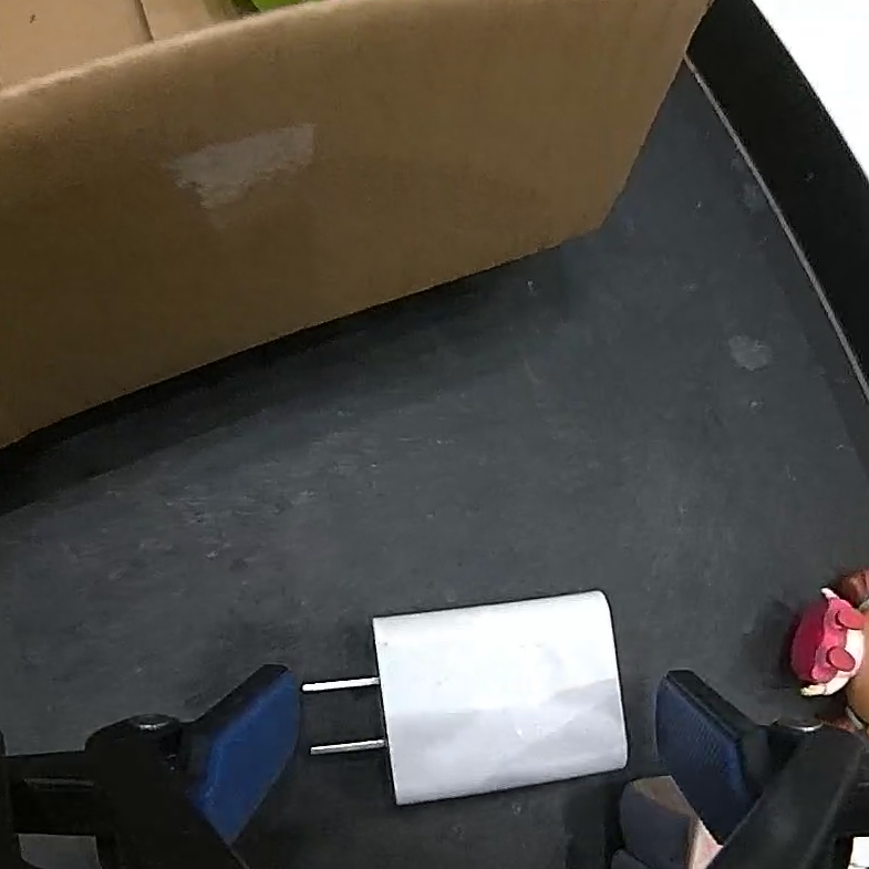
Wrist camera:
1. Do you see a white charger anywhere?
yep
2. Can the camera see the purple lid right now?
nope
